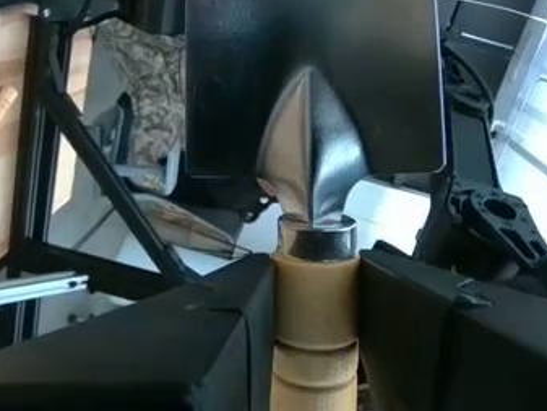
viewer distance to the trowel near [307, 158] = 0.101 m
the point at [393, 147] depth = 0.106 m
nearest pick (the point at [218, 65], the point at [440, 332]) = the point at [440, 332]
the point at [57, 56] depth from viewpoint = 0.598 m
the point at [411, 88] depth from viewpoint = 0.104 m
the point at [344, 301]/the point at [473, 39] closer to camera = the point at [344, 301]
